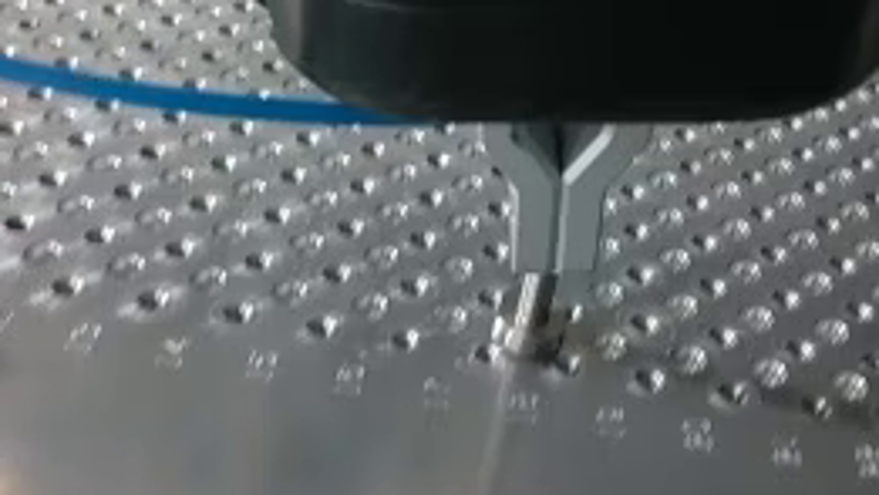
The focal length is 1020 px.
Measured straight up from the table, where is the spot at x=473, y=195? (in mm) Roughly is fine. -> 0mm.
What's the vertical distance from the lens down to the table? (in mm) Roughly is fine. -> 172mm.
